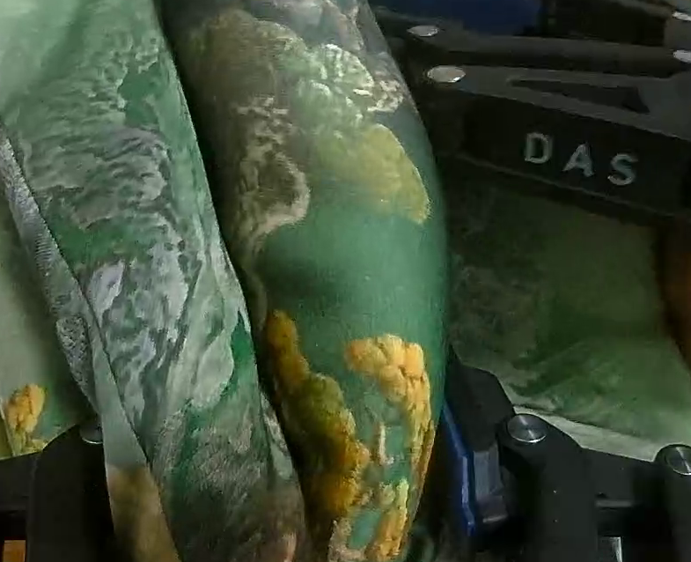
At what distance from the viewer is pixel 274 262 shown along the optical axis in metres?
0.076

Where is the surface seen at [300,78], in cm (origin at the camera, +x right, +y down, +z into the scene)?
(-0.6, -2.9, 7.5)

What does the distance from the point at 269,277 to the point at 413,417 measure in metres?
0.029

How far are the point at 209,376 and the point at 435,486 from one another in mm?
43

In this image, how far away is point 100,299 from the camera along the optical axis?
0.069 meters

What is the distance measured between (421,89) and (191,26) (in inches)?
1.60

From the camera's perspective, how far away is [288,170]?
7.5 cm

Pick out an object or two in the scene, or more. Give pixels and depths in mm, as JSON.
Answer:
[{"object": "large green garment", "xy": [289, 168], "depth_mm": 75}]

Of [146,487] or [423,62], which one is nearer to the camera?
[146,487]

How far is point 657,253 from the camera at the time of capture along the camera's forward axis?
101 mm

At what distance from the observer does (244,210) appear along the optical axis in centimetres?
7.8

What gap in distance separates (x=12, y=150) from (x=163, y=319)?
3.7cm

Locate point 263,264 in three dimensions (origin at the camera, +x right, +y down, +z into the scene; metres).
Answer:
(-0.012, -0.002, 0.077)

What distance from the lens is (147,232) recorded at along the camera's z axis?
0.071 metres

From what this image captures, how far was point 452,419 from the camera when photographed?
8.9cm

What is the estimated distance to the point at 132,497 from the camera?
0.070m

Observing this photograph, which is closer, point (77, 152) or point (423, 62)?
point (77, 152)
